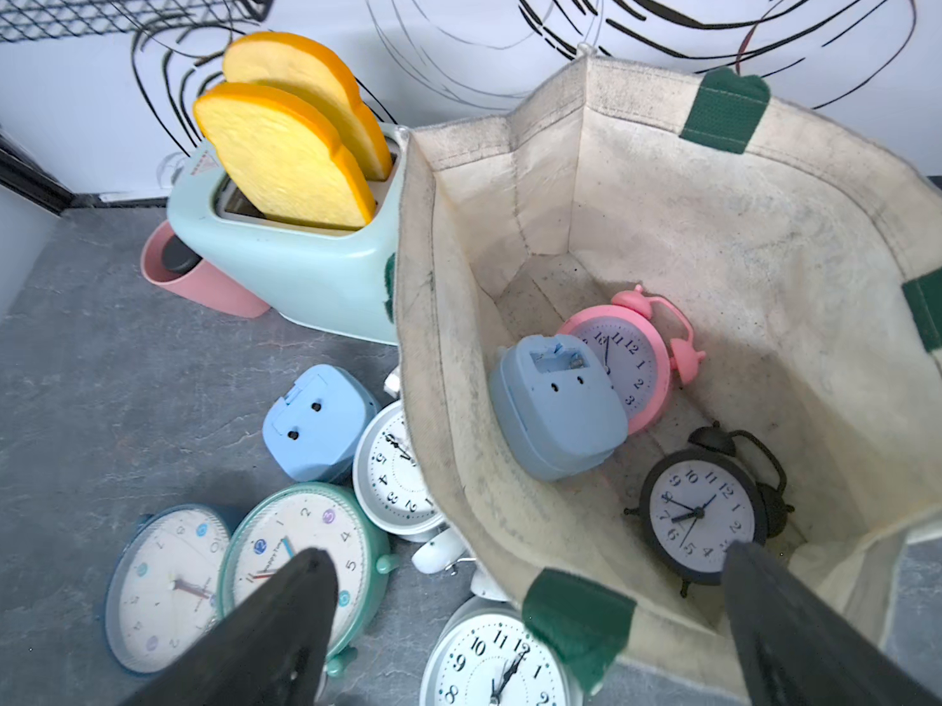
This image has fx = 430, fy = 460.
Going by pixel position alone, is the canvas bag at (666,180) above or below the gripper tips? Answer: Above
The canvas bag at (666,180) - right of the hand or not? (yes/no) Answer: Yes
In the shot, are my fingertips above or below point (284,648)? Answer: Above
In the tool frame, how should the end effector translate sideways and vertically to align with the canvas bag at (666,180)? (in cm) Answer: Right 9.1 cm, up 3.9 cm
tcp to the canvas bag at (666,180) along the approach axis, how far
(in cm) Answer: About 23.9 cm
